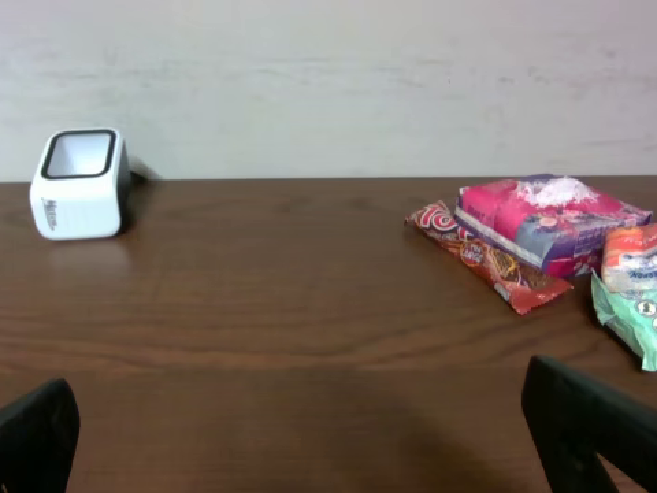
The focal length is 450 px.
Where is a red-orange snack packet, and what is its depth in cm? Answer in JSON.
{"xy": [529, 288], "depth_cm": 37.2}
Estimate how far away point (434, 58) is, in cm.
53.5
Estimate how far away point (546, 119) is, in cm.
57.4
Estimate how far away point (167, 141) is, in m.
0.590
